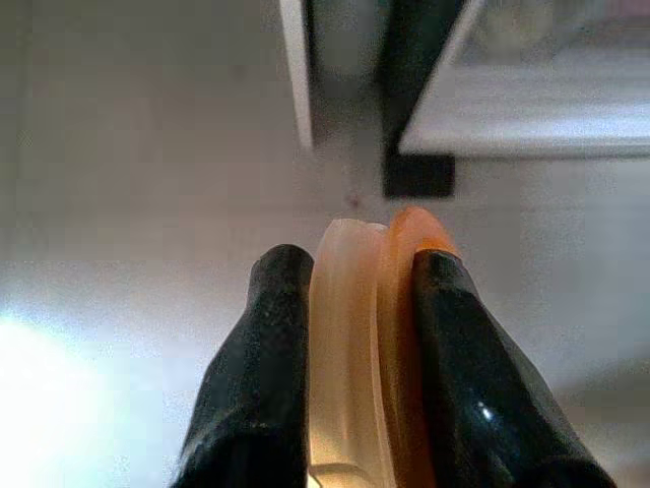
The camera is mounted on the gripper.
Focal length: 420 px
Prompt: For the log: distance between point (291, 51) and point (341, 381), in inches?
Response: 16.3 in.

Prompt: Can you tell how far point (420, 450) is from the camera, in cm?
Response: 6.8 cm.

